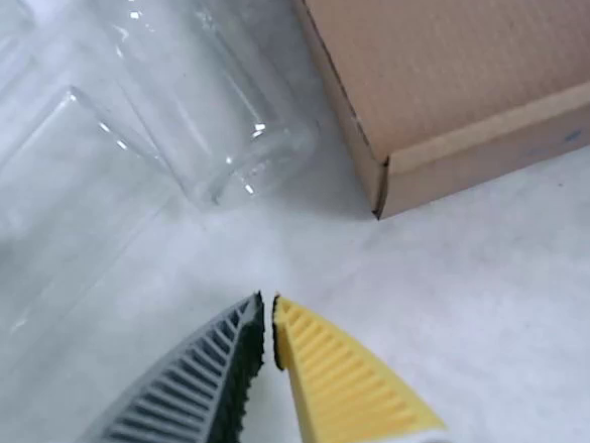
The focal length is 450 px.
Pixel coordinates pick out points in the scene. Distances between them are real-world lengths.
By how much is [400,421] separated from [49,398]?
0.456 ft

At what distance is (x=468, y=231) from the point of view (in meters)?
0.165

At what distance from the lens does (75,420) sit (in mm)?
165

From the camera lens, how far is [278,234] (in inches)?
6.72

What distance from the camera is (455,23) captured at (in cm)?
16.5

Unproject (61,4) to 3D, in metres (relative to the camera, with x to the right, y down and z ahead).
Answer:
(-0.094, -0.087, 0.183)

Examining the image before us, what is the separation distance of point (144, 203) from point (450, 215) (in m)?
0.114

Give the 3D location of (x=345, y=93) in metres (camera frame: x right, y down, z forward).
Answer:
(0.018, -0.044, 0.159)

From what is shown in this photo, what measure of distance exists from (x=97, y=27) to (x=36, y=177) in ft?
0.205

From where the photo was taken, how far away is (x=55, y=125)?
7.09 inches

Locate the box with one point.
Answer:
[492,148]

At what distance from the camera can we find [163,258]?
17.2 centimetres

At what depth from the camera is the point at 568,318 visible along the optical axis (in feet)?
0.501

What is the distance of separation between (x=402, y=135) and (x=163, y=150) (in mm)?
84

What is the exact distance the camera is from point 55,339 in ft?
0.557
